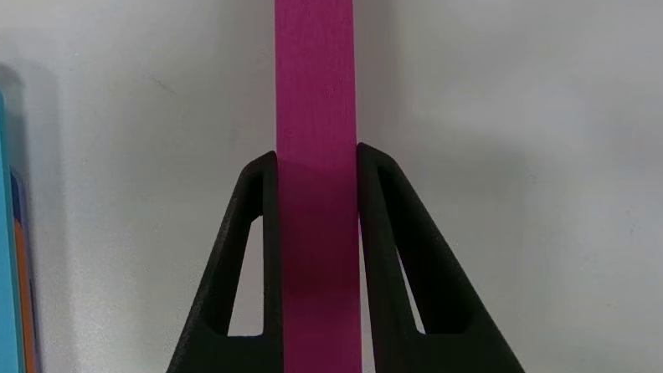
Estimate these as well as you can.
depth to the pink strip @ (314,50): 0.124 m.
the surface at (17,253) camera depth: 0.126 m.
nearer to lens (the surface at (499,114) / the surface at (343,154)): The surface at (343,154).
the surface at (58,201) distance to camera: 0.134 m.
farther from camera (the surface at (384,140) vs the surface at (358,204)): The surface at (384,140).
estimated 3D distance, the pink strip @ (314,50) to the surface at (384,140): 0.031 m.
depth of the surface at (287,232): 0.121 m.
